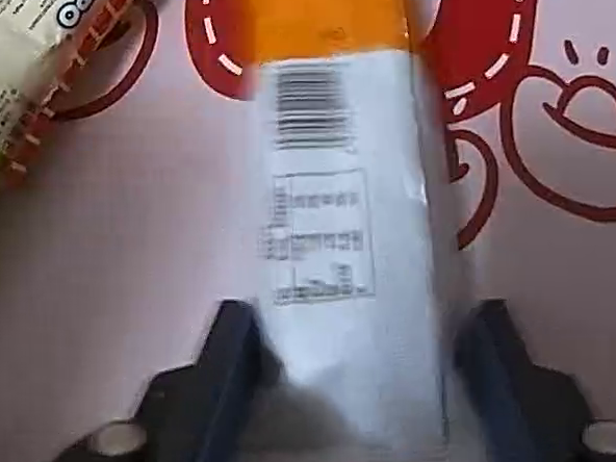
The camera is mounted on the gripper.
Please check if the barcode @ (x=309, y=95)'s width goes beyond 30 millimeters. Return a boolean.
false
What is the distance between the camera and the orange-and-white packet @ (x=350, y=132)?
approx. 127 millimeters
